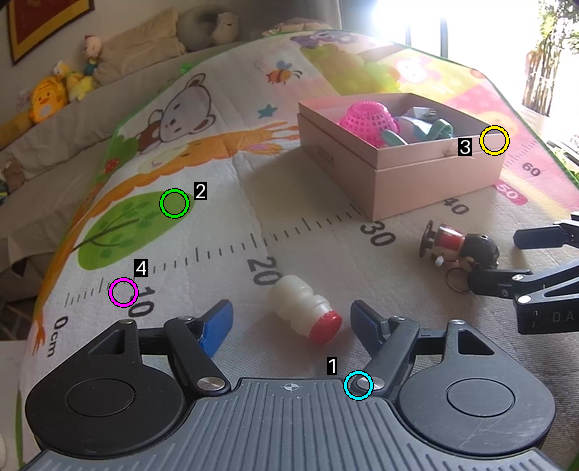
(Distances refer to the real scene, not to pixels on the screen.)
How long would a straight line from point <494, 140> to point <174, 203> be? 376 mm
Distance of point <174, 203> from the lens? 301 mm
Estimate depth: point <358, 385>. 60 mm
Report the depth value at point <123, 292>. 198 mm
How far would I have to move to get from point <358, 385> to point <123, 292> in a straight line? 212 mm
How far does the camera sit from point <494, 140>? 217 mm
